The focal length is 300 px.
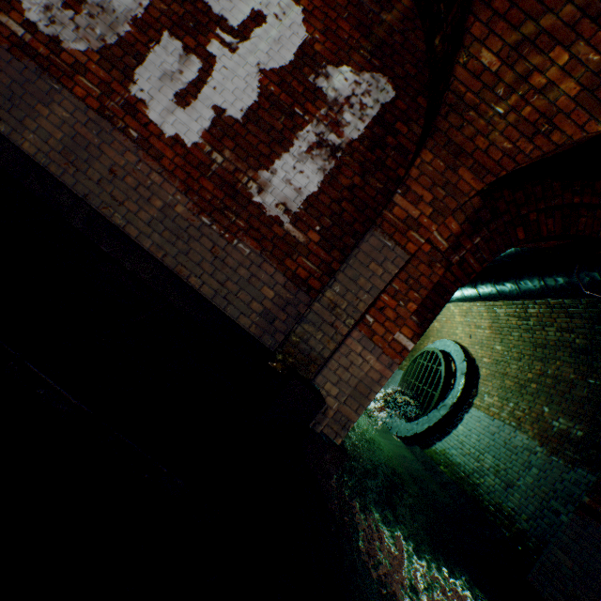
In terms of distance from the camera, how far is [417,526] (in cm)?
462

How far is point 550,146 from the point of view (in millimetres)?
2641

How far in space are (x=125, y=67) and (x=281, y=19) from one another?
1654mm

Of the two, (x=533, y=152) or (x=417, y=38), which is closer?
(x=533, y=152)

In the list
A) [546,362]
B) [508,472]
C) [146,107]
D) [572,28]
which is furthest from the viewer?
[546,362]

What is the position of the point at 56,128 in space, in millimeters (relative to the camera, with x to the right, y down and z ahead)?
(-2385, -1687, 2941)

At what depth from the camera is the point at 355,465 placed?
5133 mm

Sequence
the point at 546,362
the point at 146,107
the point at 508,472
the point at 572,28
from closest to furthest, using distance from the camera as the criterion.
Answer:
the point at 572,28 → the point at 146,107 → the point at 508,472 → the point at 546,362

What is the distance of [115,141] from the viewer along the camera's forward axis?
9.74 ft

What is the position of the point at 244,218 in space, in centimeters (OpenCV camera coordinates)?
(-56, -82, 302)

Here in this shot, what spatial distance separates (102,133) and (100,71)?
24.7 inches

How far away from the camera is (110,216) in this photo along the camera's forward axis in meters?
2.94

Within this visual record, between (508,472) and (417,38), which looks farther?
(508,472)

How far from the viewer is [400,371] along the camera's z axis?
11984 mm

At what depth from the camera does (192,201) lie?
2.99 metres

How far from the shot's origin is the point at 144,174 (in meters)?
2.97

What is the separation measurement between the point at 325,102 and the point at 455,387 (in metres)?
7.63

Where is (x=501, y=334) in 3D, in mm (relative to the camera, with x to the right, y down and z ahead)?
(4938, 840, 7367)

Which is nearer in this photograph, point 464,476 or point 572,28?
point 572,28

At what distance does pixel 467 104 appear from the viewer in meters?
2.69

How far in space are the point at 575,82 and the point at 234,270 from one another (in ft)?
10.8

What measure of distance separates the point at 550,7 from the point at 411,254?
2.06m

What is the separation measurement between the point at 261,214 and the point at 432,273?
5.94 feet
